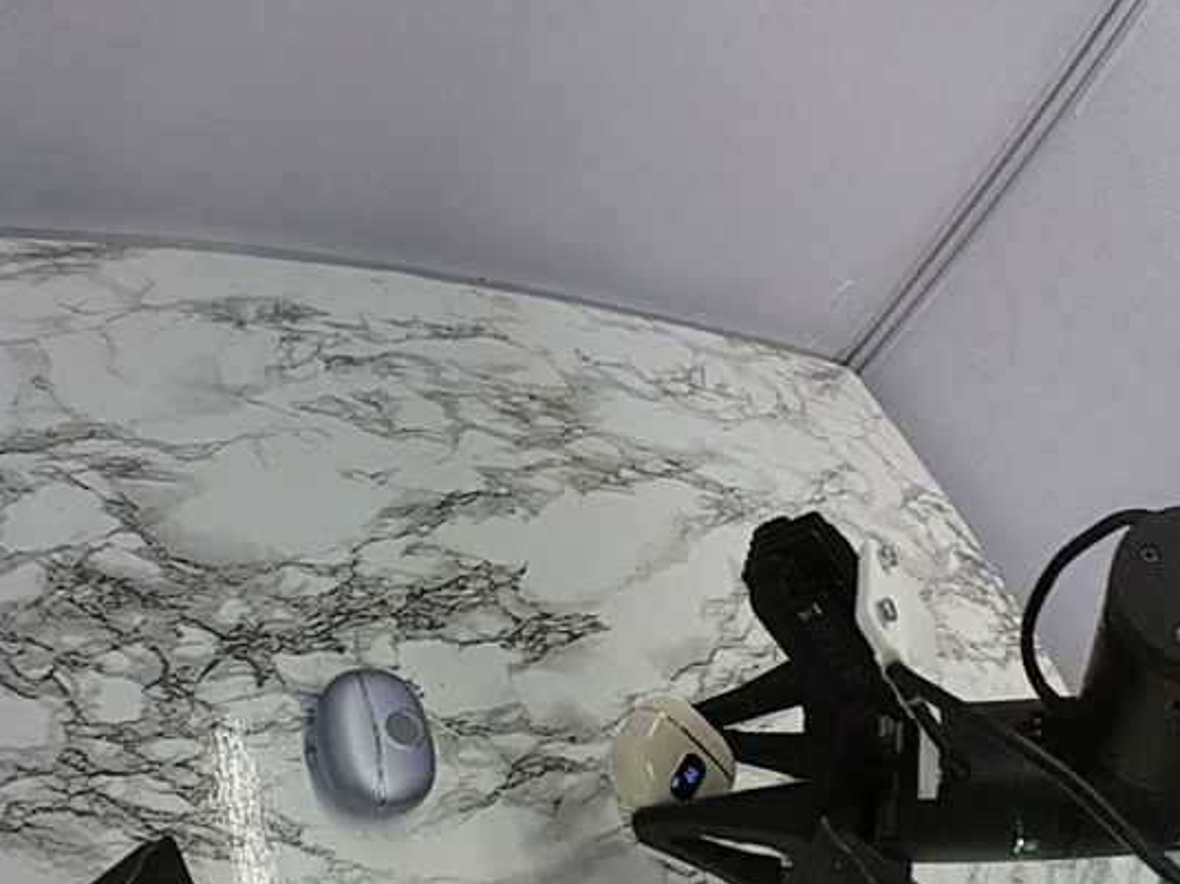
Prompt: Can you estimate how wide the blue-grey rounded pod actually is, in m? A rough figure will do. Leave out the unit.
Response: 0.05

